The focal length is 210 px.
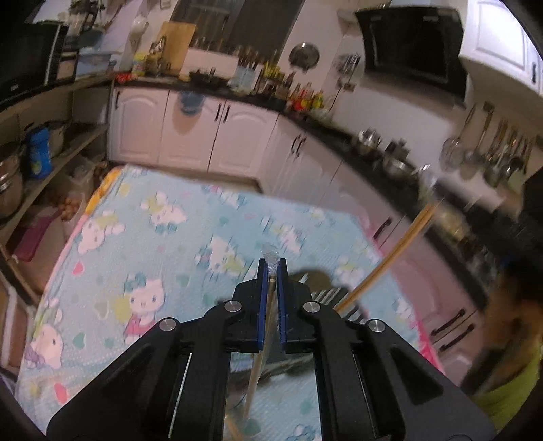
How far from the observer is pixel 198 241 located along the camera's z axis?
38.9 cm

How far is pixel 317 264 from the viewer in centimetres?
45.5

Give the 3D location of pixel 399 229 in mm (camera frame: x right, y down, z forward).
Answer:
(417, 43, 587)

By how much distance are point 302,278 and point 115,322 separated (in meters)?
0.262

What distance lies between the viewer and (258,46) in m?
1.509

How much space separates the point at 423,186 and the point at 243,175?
141.8cm

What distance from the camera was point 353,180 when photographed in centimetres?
80.1

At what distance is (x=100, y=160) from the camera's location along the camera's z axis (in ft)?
3.394

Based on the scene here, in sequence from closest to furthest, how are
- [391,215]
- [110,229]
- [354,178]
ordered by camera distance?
[110,229], [391,215], [354,178]

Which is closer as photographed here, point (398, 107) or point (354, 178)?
point (354, 178)

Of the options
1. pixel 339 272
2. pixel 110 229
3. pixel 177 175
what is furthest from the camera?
pixel 177 175

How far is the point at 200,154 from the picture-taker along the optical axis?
1483 millimetres

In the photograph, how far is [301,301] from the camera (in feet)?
0.284

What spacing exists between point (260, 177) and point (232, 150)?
1.062ft

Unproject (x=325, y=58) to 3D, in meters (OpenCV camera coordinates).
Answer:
(0.554, -1.610, 1.631)

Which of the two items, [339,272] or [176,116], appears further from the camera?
[176,116]

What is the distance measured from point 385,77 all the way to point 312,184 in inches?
41.51

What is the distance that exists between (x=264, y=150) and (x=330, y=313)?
1.637 m

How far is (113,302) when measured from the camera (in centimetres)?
22.3

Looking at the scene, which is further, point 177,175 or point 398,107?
point 177,175

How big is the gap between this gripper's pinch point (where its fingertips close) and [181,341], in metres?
0.076

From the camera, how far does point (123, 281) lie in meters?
0.258

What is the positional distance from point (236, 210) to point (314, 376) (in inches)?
15.68

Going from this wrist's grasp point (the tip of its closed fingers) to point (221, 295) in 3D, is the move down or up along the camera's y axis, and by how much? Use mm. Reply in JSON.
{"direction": "down", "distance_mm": 92}

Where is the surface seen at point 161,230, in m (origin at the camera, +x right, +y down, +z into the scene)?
(-0.215, 0.027, 0.373)

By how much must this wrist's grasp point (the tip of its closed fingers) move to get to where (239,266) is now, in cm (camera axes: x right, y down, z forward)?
(-5.9, 5.7, 24.6)

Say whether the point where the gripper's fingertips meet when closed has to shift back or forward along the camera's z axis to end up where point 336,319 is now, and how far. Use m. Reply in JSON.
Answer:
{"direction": "back", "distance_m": 0.059}
